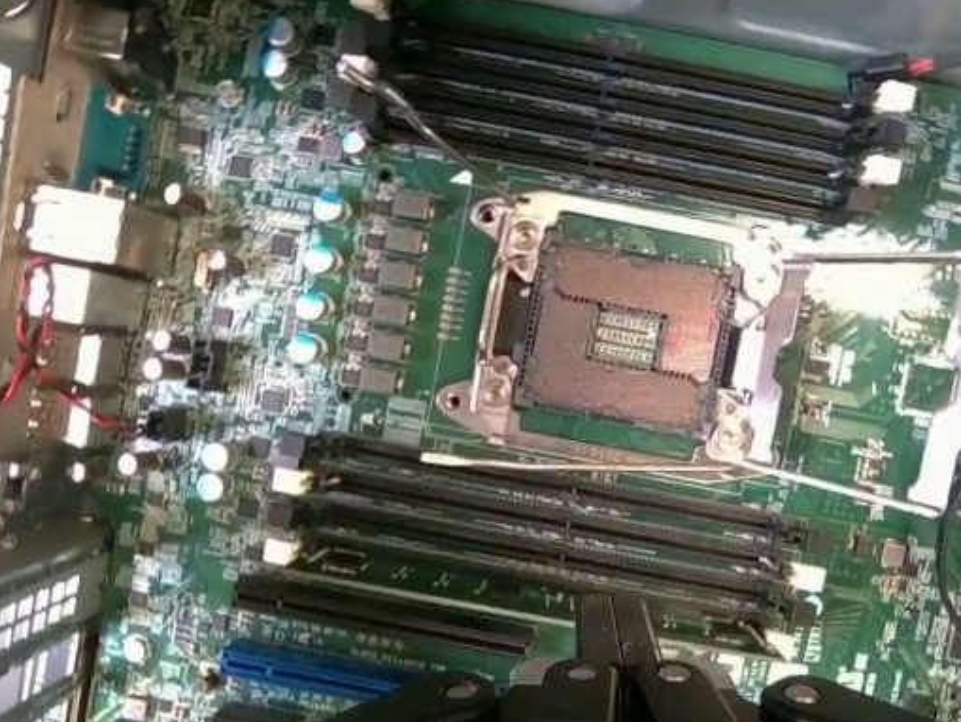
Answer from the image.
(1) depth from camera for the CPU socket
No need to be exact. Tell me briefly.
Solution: Close to 22 centimeters.
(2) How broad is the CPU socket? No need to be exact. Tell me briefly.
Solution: About 6 centimeters, judging by the image.
